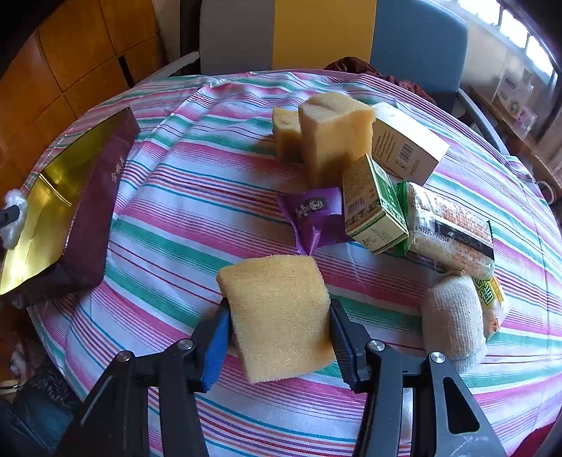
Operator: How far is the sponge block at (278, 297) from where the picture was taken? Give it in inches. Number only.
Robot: 4.3
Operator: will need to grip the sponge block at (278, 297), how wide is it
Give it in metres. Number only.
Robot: 0.054
